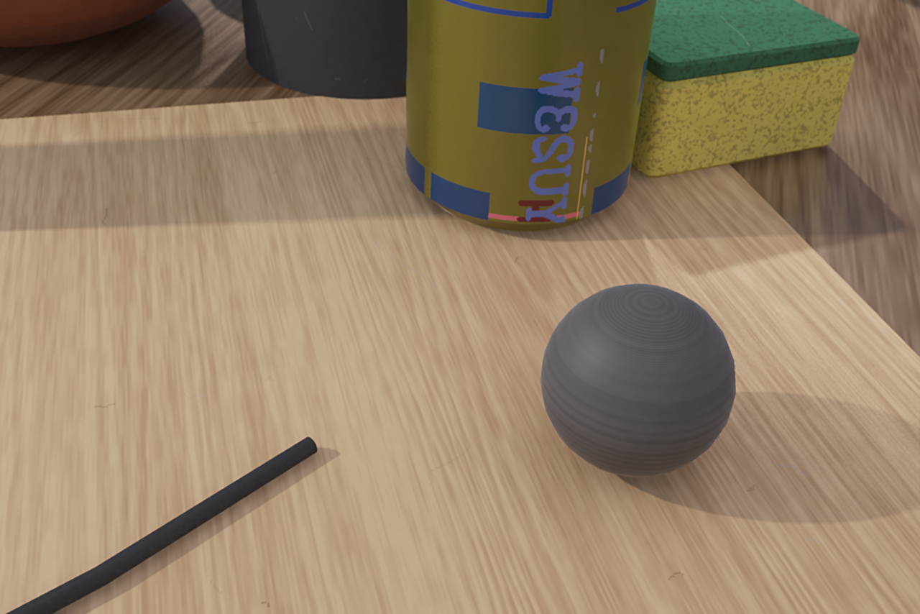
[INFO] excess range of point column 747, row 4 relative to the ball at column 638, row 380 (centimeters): 15
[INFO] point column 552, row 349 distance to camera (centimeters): 21
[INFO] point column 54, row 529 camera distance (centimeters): 20
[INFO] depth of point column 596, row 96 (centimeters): 27
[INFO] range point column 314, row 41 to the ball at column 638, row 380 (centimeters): 21
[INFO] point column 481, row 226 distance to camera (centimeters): 30
